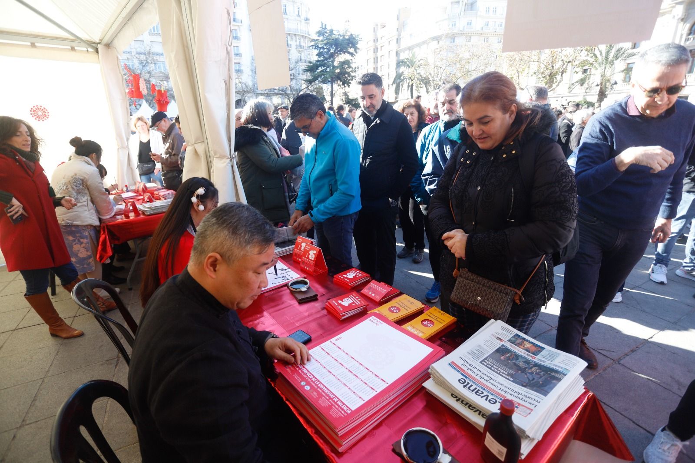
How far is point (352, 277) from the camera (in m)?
1.806
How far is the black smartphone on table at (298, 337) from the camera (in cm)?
131.0
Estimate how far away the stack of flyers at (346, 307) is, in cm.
150.7
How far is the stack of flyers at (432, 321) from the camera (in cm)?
135.3
